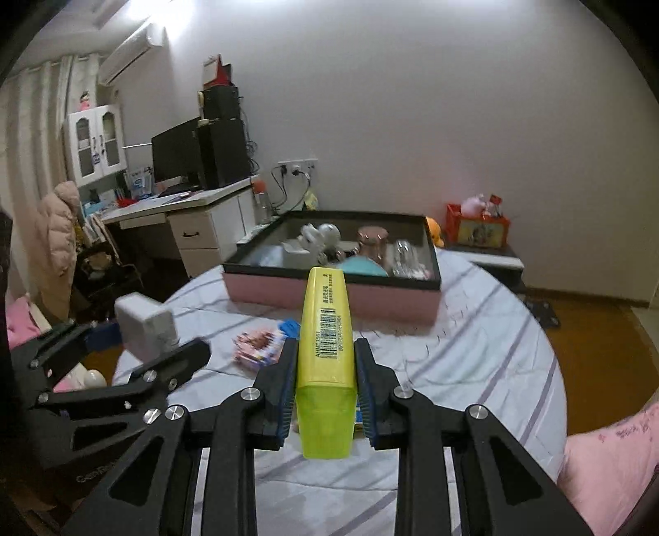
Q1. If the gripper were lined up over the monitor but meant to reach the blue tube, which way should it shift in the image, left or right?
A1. Right.

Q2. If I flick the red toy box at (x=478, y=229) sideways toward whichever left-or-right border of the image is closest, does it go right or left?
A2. Right.

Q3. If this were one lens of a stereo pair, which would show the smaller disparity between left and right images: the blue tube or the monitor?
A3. The monitor.

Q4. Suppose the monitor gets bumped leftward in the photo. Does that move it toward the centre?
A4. No.

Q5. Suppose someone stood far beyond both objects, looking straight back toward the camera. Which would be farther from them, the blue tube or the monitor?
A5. The blue tube.

